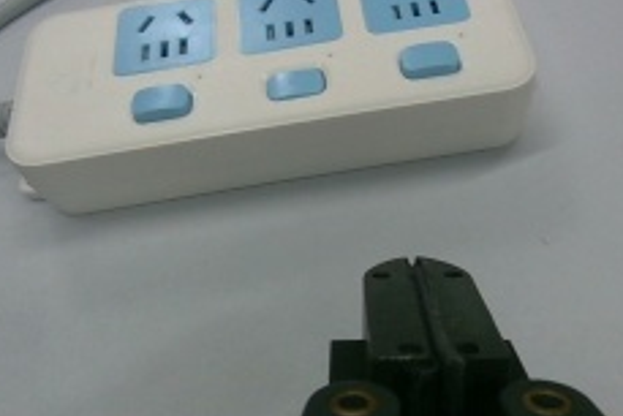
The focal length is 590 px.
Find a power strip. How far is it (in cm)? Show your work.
Position in the image: (349, 69)
Edge pixels: (10, 122), (526, 40)
Span in pixels = √((526 − 10)² + (122 − 40)²) = 522 px
Actual span ≈ 16.5 cm
Depth = focal length × actual span ÷ span in pixels = 590 × 16.5 ÷ 522 = 18.6 cm
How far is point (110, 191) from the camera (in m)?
0.191
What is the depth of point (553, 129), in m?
0.204
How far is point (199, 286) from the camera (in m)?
0.186
